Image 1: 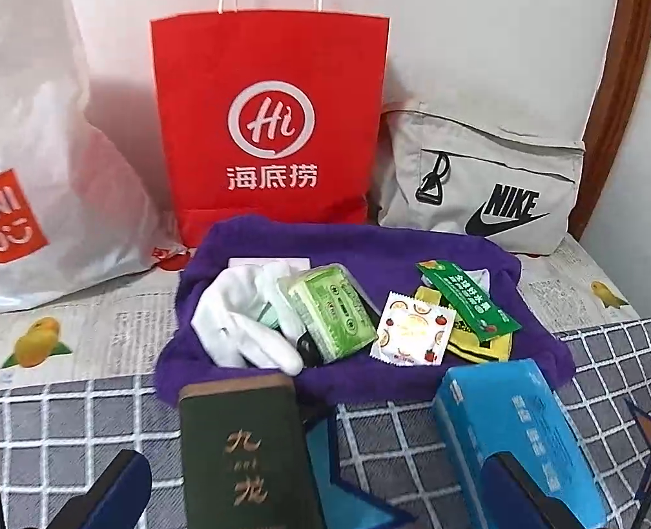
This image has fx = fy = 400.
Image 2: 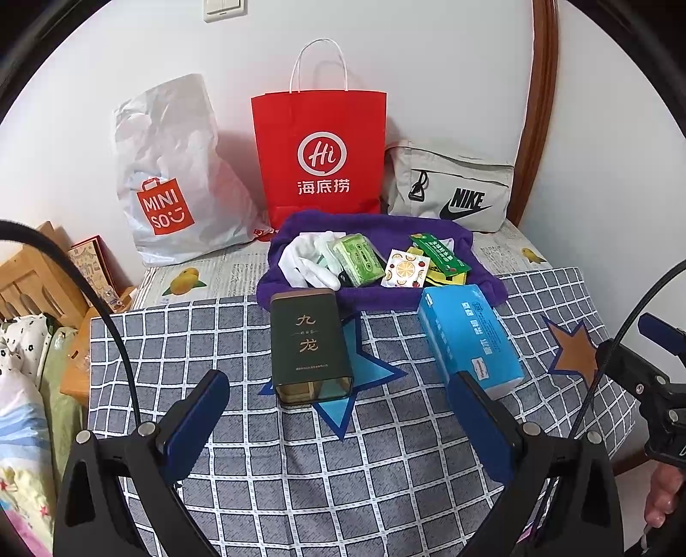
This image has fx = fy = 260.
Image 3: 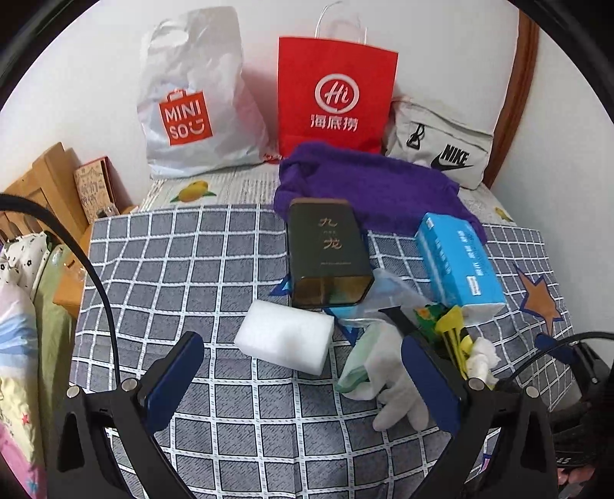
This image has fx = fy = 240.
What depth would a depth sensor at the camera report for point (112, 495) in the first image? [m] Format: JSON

{"estimate_m": 0.072}

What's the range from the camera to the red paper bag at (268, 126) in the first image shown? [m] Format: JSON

{"estimate_m": 0.391}

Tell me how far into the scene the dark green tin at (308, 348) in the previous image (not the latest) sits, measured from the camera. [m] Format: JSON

{"estimate_m": 0.265}

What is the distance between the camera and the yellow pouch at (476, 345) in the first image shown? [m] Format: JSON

{"estimate_m": 0.350}

